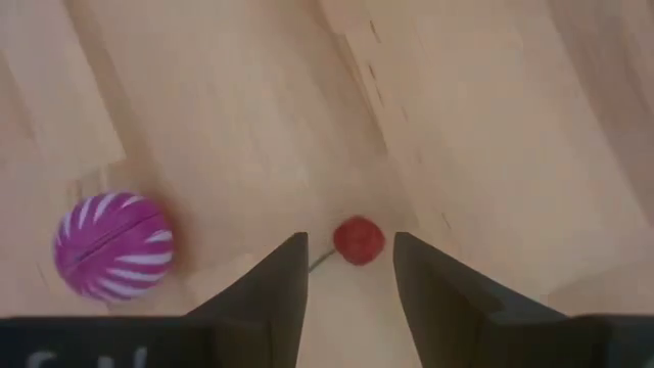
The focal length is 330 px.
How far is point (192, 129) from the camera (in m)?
0.19
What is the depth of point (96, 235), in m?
0.15
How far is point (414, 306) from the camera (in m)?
0.09
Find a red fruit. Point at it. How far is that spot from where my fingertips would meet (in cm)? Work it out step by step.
Where the fingertips would meet: at (356, 243), depth ≈ 10.9 cm
Red fruit: at (360, 240), depth ≈ 16.9 cm
Forward = object depth − fingertip depth = 16.9 − 10.9 = 6.0 cm
Right of the fingertips ≈ 0.8 cm
Down from the fingertips ≈ 0.9 cm
Total distance = √(forward² + right² + down²) = √(6.0² + 0.8² + 0.9²) = 6.1 cm
